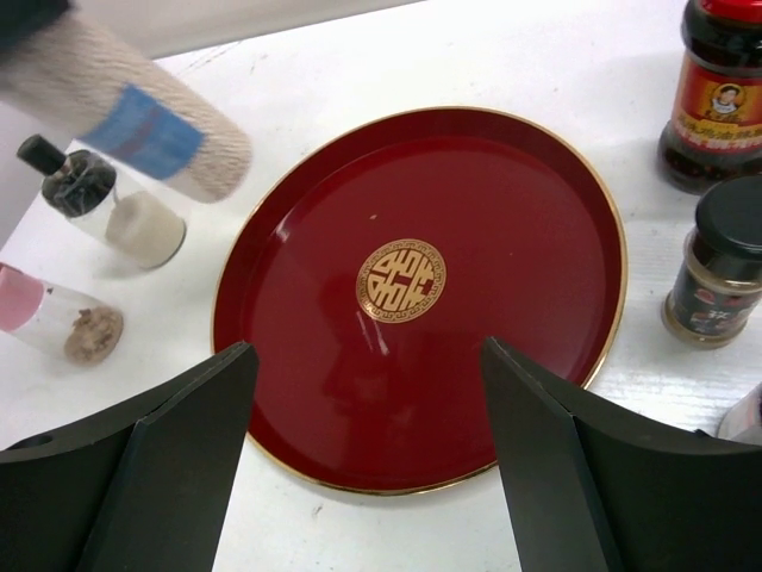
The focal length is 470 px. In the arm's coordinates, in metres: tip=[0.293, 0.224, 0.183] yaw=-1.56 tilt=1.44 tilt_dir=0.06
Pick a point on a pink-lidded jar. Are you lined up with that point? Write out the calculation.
Pink-lidded jar: at (60, 321)
Spot straight below the gripper: (473, 455)
Error right in the image ≈ -0.333 m
Error up in the image ≈ 0.129 m
Image right, in the arm's axes = (cos(yaw), sin(yaw)) = (cos(-1.56), sin(-1.56)) = (0.011, -1.000)
Image up, in the arm's axes = (-sin(yaw), cos(yaw)) = (1.000, 0.011)
Move = error right · image right + error up · image up = -0.333 · (0.011, -1.000) + 0.129 · (1.000, 0.011) = (0.125, 0.334) m
Goal = tip + move = (0.293, 0.224) + (0.125, 0.334) = (0.418, 0.558) m
Distance to move = √(0.125² + 0.334²) = 0.357 m
Lined up (within 0.02 m)? 0.357 ≥ 0.02, so no
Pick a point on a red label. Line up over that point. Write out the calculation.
Red label: at (718, 107)
Spot straight below the gripper: (473, 455)
Error right in the image ≈ 0.165 m
Error up in the image ≈ 0.148 m
Image right, in the arm's axes = (cos(yaw), sin(yaw)) = (cos(-1.56), sin(-1.56)) = (0.011, -1.000)
Image up, in the arm's axes = (-sin(yaw), cos(yaw)) = (1.000, 0.011)
Move = error right · image right + error up · image up = 0.165 · (0.011, -1.000) + 0.148 · (1.000, 0.011) = (0.150, -0.163) m
Goal = tip + move = (0.293, 0.224) + (0.150, -0.163) = (0.443, 0.061) m
Distance to move = √(0.150² + (-0.163)²) = 0.222 m
Lined up before the move (within 0.02 m)? 0.222 ≥ 0.02, so no
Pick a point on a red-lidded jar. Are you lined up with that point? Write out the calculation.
Red-lidded jar: at (710, 143)
Spot straight below the gripper: (473, 455)
Error right in the image ≈ 0.165 m
Error up in the image ≈ 0.147 m
Image right, in the arm's axes = (cos(yaw), sin(yaw)) = (cos(-1.56), sin(-1.56)) = (0.011, -1.000)
Image up, in the arm's axes = (-sin(yaw), cos(yaw)) = (1.000, 0.011)
Move = error right · image right + error up · image up = 0.165 · (0.011, -1.000) + 0.147 · (1.000, 0.011) = (0.149, -0.163) m
Goal = tip + move = (0.293, 0.224) + (0.149, -0.163) = (0.442, 0.061) m
Distance to move = √(0.149² + (-0.163)²) = 0.221 m
Lined up (within 0.02 m)? 0.221 ≥ 0.02, so no
